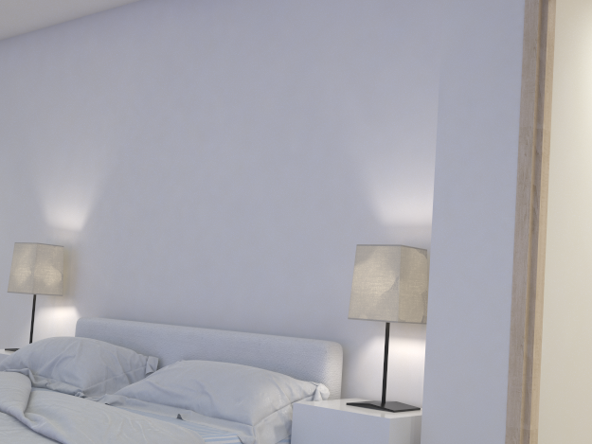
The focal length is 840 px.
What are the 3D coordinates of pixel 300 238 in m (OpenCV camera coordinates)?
(0.02, 0.07, 3.58)

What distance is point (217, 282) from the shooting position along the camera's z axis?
3.85 meters

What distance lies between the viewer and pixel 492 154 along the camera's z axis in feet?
9.04

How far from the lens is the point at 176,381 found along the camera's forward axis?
10.6ft

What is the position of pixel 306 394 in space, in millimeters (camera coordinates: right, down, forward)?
(39, 648, 3147)

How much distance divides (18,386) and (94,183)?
163 centimetres

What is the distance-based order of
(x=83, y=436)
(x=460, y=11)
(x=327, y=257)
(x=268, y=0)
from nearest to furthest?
(x=83, y=436)
(x=460, y=11)
(x=327, y=257)
(x=268, y=0)

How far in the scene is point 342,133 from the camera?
11.5 ft

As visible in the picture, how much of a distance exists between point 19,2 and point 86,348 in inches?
80.7

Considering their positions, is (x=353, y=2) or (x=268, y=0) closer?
(x=353, y=2)

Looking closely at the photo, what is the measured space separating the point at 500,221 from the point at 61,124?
2911mm

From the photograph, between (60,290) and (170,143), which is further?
(60,290)

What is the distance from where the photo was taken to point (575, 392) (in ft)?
9.83

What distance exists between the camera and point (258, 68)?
12.6ft

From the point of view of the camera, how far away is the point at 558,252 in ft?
9.46

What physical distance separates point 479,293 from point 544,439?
532 mm

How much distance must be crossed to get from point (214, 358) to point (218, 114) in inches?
46.0

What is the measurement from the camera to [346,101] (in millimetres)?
3516

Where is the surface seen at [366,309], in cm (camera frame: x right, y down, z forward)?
(25, 31, 301)

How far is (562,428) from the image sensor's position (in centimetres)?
290

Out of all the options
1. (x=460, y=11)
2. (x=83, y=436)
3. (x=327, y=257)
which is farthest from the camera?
(x=327, y=257)

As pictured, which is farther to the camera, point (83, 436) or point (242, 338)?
point (242, 338)

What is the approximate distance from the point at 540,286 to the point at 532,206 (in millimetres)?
249
